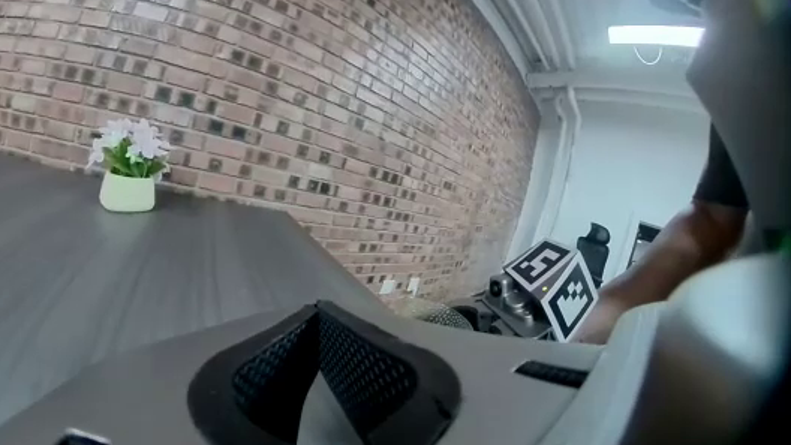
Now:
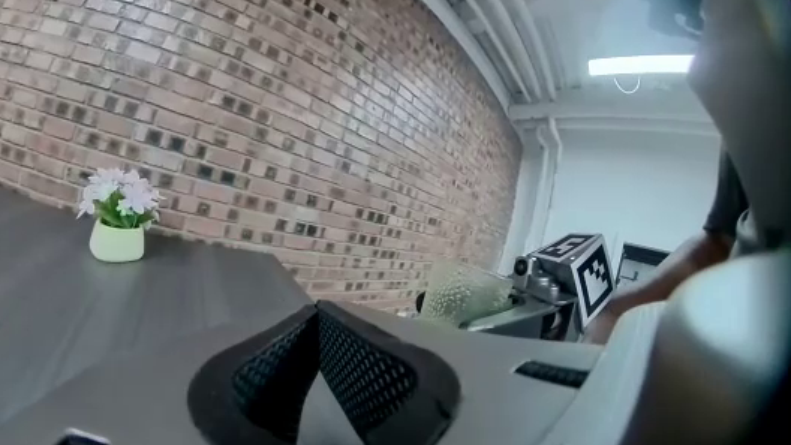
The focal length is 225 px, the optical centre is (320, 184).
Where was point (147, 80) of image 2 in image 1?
[155, 38]
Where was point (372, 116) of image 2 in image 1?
[386, 72]
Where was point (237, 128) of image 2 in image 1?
[247, 82]
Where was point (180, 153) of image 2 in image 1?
[190, 109]
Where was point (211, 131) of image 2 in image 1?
[222, 85]
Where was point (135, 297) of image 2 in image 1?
[144, 241]
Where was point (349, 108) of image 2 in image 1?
[362, 63]
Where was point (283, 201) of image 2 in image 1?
[296, 157]
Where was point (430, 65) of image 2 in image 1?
[445, 23]
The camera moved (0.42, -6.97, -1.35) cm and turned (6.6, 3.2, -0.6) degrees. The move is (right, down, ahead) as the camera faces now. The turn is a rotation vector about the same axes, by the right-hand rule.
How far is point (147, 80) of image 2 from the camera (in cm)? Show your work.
In image 1: (155, 38)
Lens distortion: too large to triangulate
Estimated depth ≈ 56.6 cm
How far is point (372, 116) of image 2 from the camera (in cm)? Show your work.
In image 1: (386, 72)
Lens distortion: too large to triangulate
Estimated depth ≈ 101.4 cm
